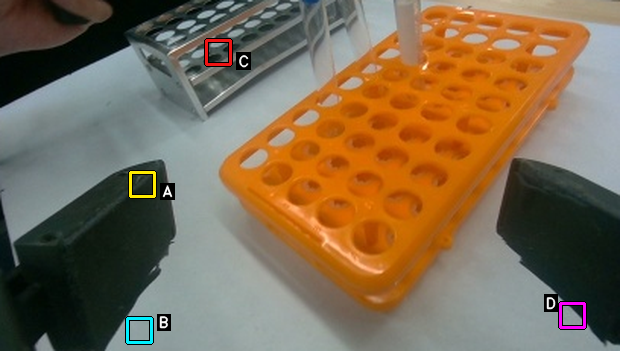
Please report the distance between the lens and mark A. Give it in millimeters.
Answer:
76 millimeters
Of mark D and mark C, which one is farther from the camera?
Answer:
mark C
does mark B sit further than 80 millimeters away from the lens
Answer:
yes
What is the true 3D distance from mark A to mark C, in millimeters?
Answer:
283 millimeters
